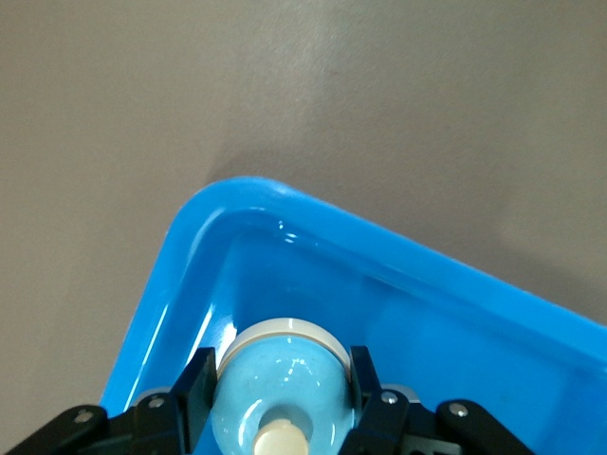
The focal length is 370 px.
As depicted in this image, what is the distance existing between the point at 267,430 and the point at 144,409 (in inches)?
1.59

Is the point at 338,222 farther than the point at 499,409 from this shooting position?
No

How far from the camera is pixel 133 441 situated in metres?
0.089

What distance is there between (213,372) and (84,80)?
152 millimetres

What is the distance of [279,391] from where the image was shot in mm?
132

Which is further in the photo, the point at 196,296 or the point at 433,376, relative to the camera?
the point at 433,376

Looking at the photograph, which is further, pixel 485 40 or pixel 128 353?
pixel 485 40

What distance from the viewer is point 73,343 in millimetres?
194

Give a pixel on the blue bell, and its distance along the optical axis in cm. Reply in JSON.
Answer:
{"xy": [280, 378], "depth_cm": 13.4}

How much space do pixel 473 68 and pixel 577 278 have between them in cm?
12.2

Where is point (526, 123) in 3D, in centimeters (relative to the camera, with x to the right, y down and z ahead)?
(11.0, -5.3, 18.1)

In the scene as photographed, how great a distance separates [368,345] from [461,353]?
49mm

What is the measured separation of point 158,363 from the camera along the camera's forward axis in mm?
161

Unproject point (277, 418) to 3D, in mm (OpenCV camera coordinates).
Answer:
(-10, 68, 130)

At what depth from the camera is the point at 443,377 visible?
19.3 centimetres

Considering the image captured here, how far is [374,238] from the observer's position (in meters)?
0.156

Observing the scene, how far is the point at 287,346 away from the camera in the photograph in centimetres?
14.1

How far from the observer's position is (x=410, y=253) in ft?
0.516
